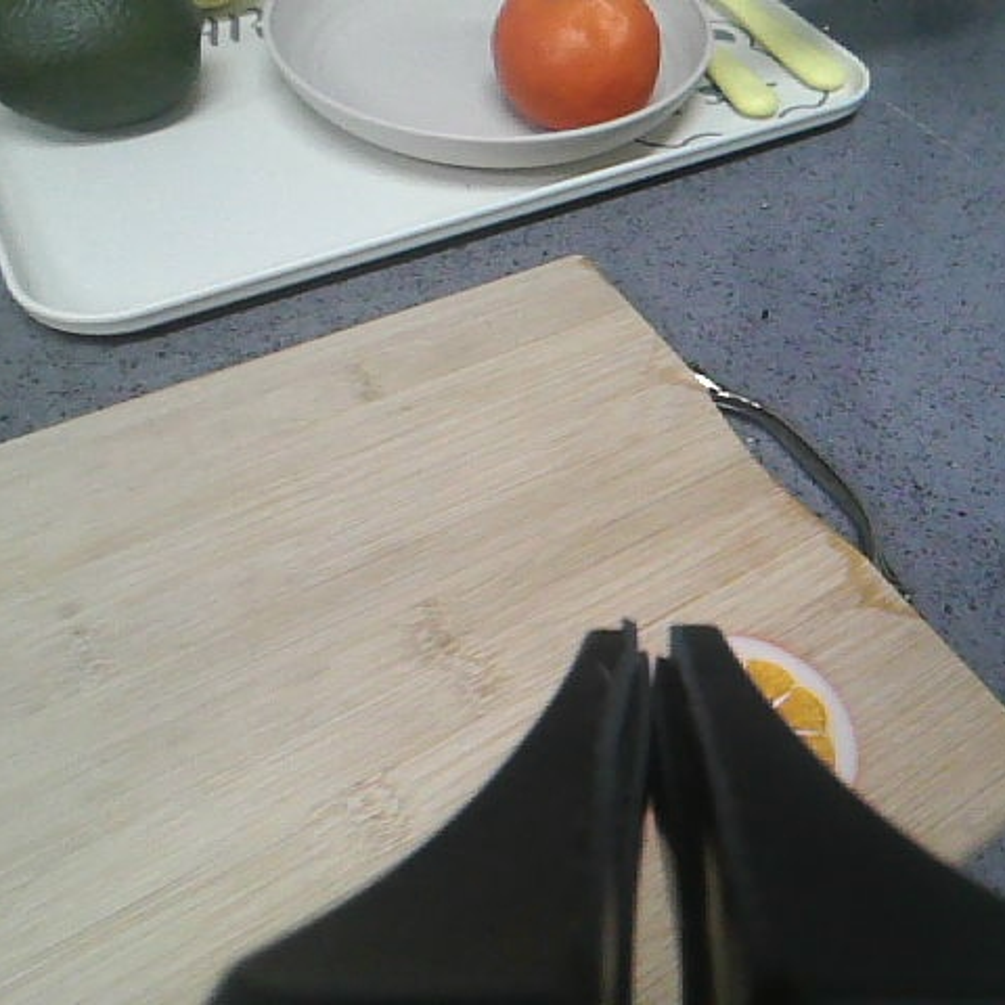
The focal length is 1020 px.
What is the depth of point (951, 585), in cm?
31.4
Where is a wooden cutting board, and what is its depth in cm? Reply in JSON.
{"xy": [294, 585], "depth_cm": 27.9}
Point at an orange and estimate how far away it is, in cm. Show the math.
Pixel: (576, 61)
Edges: (495, 64), (658, 64)
Size in the image = 658 − 495 = 163 px
Actual size ≈ 6.7 cm
Depth = focal length × actual size ÷ size in the image = 1020 × 6.7 ÷ 163 = 41.9 cm
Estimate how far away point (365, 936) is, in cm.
6.2
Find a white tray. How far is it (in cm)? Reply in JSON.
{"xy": [120, 235], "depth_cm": 38.5}
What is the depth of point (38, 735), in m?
0.246
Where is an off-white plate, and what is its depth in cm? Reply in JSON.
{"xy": [394, 72], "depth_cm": 47.7}
